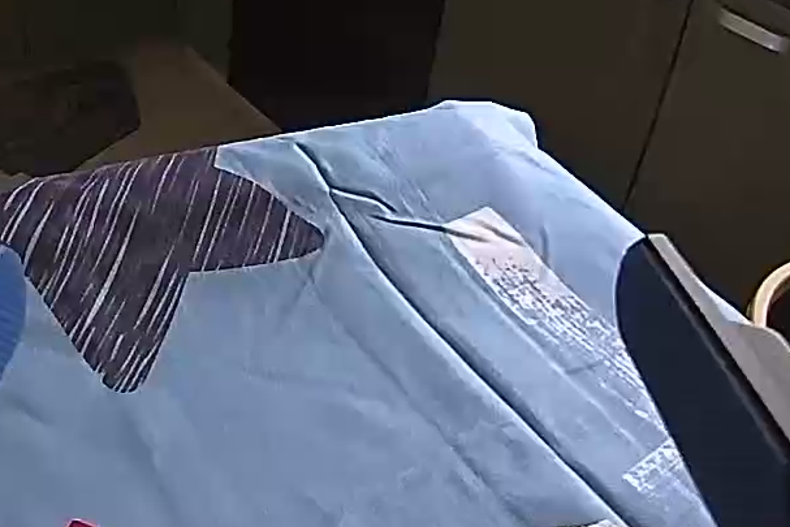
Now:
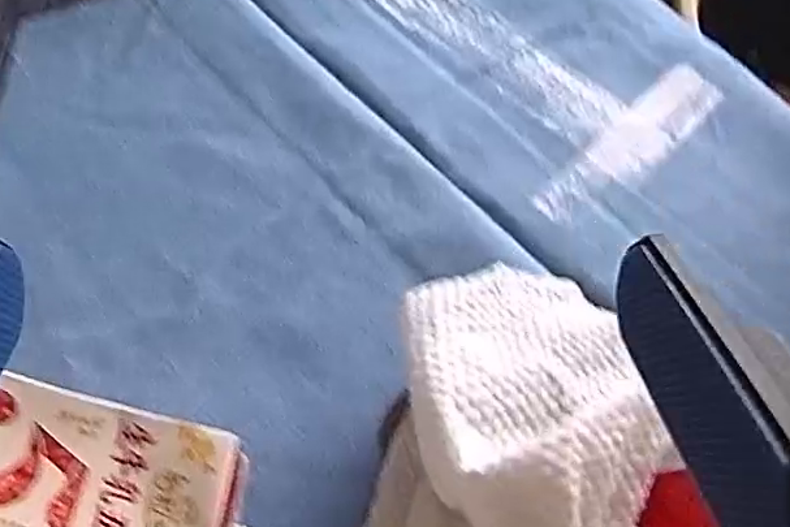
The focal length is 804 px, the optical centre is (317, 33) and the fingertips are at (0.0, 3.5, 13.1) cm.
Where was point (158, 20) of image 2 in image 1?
[312, 293]
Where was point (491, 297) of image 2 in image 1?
out of view
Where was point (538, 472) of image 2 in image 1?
out of view
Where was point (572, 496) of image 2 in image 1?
out of view
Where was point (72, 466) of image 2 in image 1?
out of view
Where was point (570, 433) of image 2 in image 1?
out of view
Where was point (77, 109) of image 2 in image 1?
[237, 360]
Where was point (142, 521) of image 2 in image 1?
out of view
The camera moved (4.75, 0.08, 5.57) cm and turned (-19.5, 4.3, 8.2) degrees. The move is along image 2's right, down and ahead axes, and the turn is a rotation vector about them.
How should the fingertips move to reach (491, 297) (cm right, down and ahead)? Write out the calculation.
Same point in image 1: out of view, so can't triangulate
Depth: about 20.0 cm
Right of the camera: about 4.6 cm
Down from the camera: about 6.9 cm
Offset = (right, down, depth) - fingertips = (4.6, 6.9, 20.0) - (0.0, 3.5, 13.1) = (4.6, 3.4, 6.9) cm
Between the fingers? no
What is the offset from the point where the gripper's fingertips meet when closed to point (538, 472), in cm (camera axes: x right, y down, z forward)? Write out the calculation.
Same point in image 1: out of view, so can't triangulate
Depth: about 15.5 cm
Right of the camera: about 4.9 cm
Down from the camera: about 9.8 cm
Offset = (right, down, depth) - fingertips = (4.9, 9.8, 15.5) - (0.0, 3.5, 13.1) = (4.9, 6.3, 2.4) cm
Between the fingers? no
